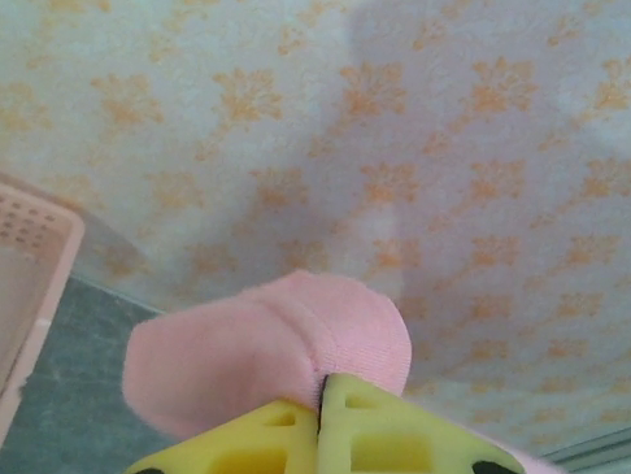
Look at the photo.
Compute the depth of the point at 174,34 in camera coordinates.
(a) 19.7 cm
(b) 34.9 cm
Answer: b
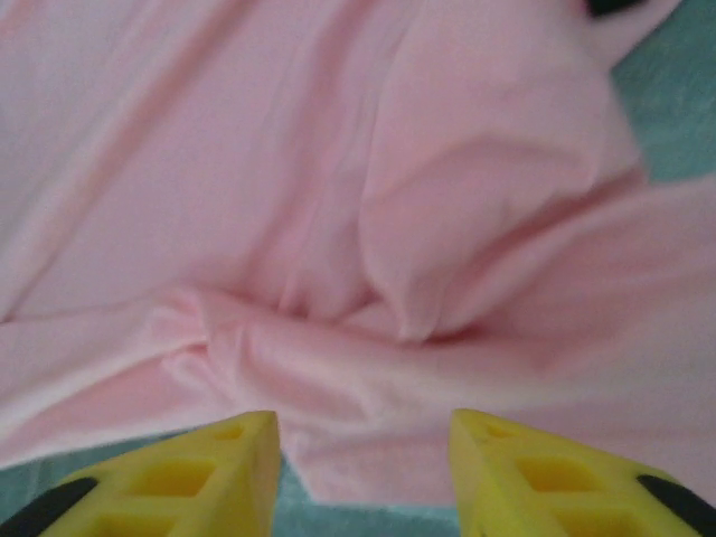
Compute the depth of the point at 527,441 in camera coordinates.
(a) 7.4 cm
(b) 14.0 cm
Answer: a
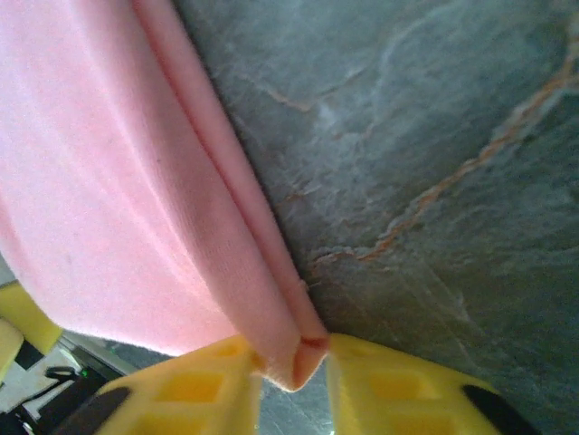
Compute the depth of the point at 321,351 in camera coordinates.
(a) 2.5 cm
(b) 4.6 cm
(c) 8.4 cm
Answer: c
